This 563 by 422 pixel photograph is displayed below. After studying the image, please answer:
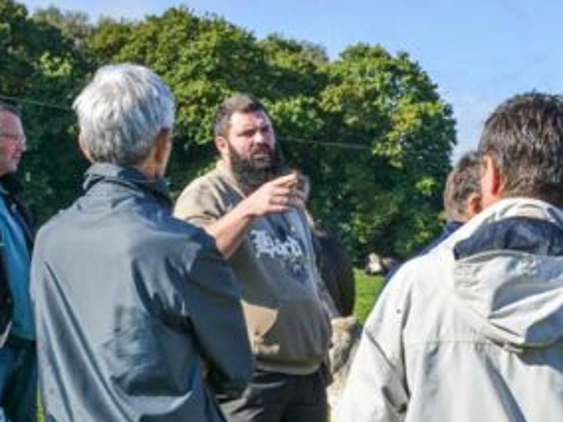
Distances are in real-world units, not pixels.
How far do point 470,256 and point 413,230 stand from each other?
41.7 meters

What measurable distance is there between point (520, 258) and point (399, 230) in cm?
4209

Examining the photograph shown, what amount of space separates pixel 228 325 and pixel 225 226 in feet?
2.95

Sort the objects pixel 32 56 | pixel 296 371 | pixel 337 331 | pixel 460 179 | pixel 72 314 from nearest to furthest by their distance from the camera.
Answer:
pixel 72 314
pixel 296 371
pixel 460 179
pixel 337 331
pixel 32 56

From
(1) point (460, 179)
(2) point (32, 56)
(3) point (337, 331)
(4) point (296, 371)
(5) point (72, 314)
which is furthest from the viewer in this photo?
(2) point (32, 56)

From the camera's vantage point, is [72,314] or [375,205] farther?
[375,205]

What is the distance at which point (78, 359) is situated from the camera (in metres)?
3.11

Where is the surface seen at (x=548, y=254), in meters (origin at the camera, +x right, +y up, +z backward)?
(0.62, -0.10, -2.43)

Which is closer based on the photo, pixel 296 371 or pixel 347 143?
pixel 296 371

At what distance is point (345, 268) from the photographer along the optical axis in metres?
7.09

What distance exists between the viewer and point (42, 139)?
40.4 meters

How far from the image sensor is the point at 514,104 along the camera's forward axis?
2771 millimetres

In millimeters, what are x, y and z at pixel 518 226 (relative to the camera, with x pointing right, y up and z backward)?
(562, -38, -2474)

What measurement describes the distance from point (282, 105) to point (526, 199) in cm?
4046

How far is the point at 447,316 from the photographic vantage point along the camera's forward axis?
2.52 meters

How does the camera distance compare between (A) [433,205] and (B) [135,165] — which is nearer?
(B) [135,165]

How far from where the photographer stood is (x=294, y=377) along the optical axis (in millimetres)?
4789

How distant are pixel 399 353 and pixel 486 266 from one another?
354 mm

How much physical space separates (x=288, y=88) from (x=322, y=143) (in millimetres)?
3600

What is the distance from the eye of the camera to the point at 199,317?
10.0 feet

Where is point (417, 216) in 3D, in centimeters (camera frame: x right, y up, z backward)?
(569, -27, -4377)

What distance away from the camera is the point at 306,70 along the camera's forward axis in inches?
1875

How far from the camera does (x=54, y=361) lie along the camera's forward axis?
10.5 ft
